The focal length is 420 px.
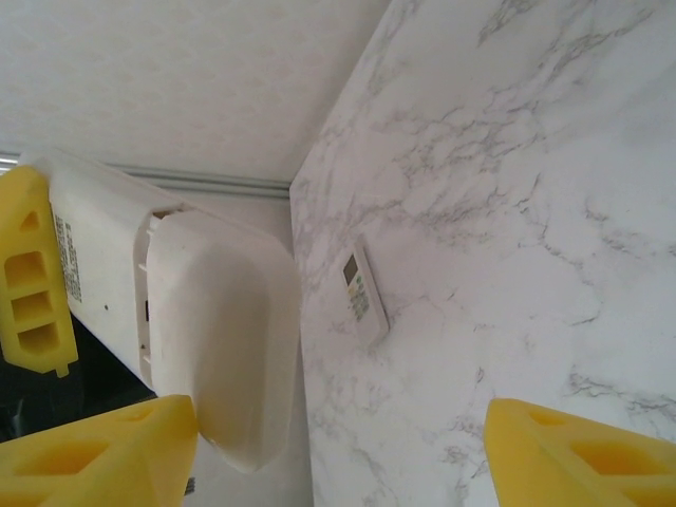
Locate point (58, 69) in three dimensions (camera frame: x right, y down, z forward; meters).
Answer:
(-0.373, -0.251, 0.551)

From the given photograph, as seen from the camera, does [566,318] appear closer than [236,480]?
Yes

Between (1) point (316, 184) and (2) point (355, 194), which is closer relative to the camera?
(2) point (355, 194)

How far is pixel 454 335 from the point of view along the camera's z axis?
0.360 metres

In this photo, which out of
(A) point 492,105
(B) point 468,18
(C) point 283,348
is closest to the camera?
(C) point 283,348

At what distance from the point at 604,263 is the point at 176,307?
241 millimetres

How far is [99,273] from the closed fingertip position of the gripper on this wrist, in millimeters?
75

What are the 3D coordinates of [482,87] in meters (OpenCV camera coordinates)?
(0.118, -0.138, 0.337)

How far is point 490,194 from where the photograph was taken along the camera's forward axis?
1.069 ft

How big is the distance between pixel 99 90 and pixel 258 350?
66.3 centimetres

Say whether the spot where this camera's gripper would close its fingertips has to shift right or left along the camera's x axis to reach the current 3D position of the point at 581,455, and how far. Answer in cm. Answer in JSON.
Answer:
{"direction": "right", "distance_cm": 4.0}

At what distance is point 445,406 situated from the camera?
14.55 inches

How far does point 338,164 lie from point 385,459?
0.403 metres

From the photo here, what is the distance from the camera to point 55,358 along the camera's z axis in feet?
0.440

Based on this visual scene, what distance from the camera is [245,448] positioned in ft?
0.290

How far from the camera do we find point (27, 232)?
0.405 ft

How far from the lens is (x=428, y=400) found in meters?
0.393

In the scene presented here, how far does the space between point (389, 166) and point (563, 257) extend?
0.253 metres

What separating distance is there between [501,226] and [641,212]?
0.102 metres

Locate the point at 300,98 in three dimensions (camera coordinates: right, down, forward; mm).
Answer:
(-59, -251, 658)

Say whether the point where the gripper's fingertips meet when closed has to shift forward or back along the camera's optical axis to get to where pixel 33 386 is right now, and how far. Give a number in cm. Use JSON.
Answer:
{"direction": "forward", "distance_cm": 3.8}

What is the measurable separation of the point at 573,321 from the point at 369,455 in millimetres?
337

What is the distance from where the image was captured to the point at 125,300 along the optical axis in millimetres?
105

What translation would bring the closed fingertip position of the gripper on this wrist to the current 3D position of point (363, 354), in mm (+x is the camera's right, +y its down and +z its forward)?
(32, 87, 431)

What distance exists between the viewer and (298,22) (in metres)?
0.520

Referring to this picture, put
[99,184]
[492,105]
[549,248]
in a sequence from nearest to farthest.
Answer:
[99,184] < [549,248] < [492,105]

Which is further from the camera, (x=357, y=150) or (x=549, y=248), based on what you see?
(x=357, y=150)
